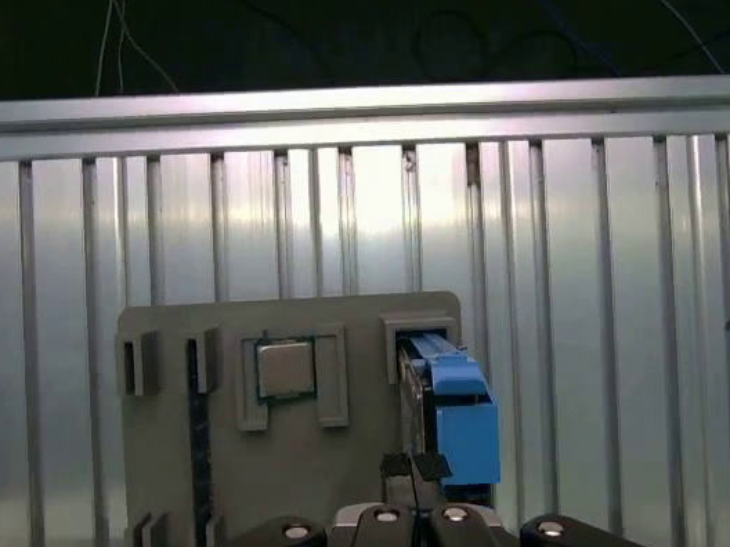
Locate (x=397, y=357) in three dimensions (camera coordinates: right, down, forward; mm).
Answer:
(18, 45, 300)

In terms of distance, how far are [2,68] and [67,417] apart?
3.816 feet

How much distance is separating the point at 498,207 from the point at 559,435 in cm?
14.9

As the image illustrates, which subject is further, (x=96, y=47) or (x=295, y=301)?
(x=96, y=47)

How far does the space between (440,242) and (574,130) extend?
11.1 centimetres

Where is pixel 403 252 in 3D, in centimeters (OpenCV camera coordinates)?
(2.4, -1.3, 34.4)

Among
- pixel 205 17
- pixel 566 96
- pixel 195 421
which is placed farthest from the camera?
pixel 205 17

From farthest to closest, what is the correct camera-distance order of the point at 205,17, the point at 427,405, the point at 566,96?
1. the point at 205,17
2. the point at 566,96
3. the point at 427,405

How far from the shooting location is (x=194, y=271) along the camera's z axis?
0.34 meters

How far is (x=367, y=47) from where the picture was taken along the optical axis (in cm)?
117.0

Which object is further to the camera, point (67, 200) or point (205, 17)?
point (205, 17)

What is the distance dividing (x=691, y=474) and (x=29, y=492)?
415 mm

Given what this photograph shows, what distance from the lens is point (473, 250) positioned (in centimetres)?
34.8

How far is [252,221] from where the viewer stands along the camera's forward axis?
0.34 m

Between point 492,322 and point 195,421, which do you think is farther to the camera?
point 492,322

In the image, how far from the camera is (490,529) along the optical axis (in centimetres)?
10.6

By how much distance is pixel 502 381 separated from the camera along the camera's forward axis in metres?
0.34

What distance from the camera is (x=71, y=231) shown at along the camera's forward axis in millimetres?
343

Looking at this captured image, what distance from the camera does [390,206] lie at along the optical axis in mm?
344

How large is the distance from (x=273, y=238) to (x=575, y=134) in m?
0.20

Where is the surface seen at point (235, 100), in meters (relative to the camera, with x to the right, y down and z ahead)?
(-0.081, -0.108, 0.343)

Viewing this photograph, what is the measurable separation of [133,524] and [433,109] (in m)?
0.32

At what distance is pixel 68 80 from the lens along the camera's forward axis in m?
1.18
